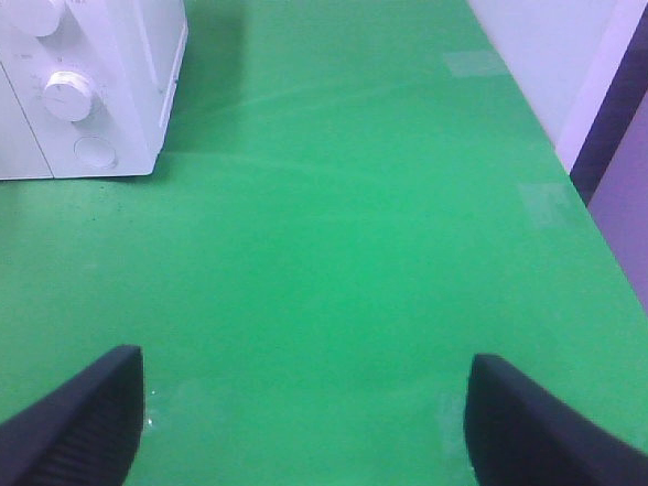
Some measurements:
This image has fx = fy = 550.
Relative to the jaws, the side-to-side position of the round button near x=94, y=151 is 0.184 metres to the left.
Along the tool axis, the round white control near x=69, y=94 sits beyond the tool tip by 0.347 metres.
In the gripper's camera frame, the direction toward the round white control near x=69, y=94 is up.
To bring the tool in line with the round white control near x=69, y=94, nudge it left.
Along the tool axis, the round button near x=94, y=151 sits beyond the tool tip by 0.391 metres.
